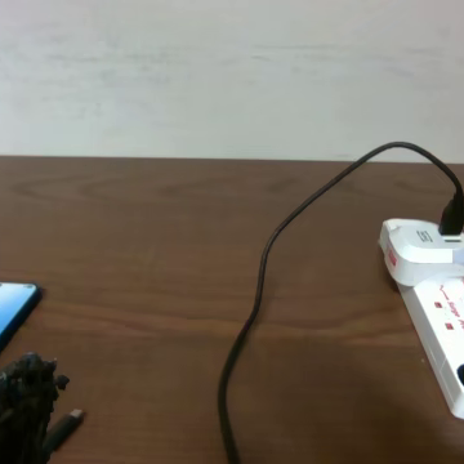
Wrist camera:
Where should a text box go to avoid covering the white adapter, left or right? left
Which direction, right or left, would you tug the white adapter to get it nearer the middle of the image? left
